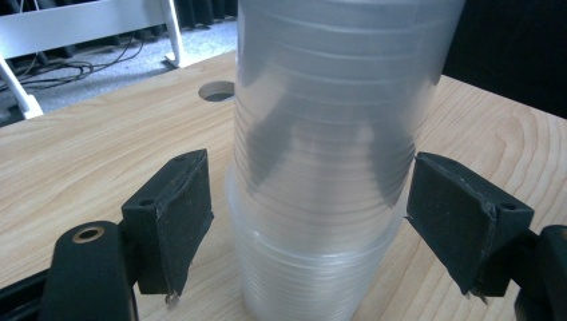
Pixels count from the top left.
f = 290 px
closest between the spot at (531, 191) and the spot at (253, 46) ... the spot at (253, 46)
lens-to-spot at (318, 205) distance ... 8.2 centimeters
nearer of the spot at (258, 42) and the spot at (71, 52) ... the spot at (258, 42)
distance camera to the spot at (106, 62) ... 168.3 centimeters
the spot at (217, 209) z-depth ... 22.0 centimeters
